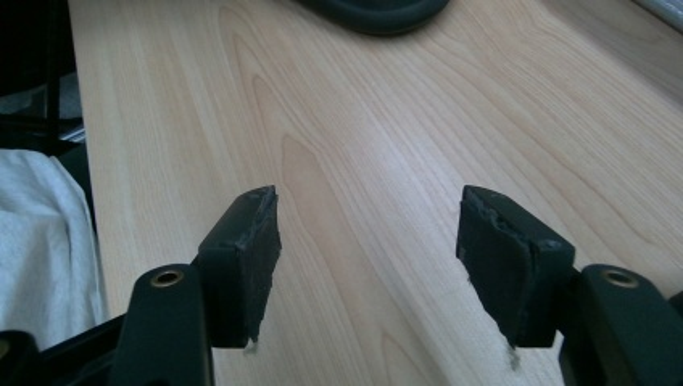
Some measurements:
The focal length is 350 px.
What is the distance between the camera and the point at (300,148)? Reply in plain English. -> The distance between the lens and the point at (300,148) is 21.2 cm.
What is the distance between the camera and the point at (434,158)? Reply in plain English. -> The distance between the lens and the point at (434,158) is 19.6 cm.
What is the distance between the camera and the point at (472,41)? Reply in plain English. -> The distance between the lens and the point at (472,41) is 22.8 cm.
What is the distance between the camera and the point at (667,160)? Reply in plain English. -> The distance between the lens and the point at (667,160) is 17.5 cm.
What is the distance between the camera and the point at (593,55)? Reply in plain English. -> The distance between the lens and the point at (593,55) is 20.9 cm.
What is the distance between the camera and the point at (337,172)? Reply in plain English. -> The distance between the lens and the point at (337,172) is 20.1 cm.
